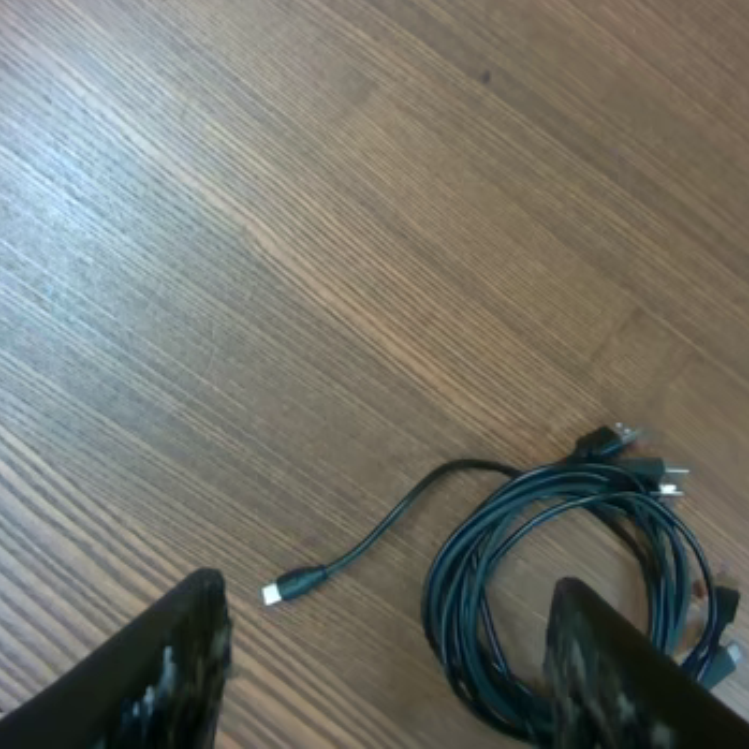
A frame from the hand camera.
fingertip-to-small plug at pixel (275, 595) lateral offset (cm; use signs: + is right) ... -5
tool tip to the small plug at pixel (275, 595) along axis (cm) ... 15
